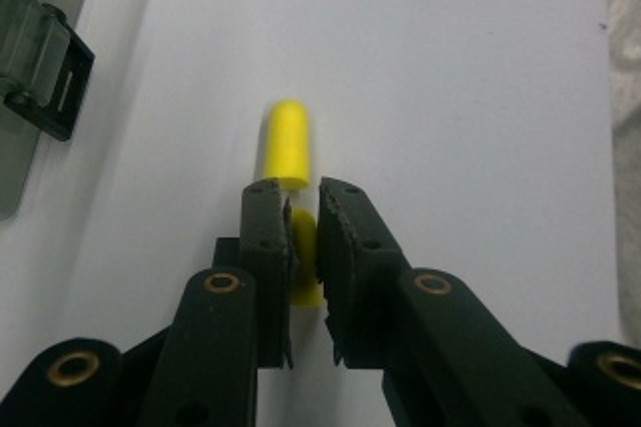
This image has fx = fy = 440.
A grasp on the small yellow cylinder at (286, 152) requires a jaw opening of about 0.011 m.
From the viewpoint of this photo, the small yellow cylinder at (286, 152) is 0.115 m away.
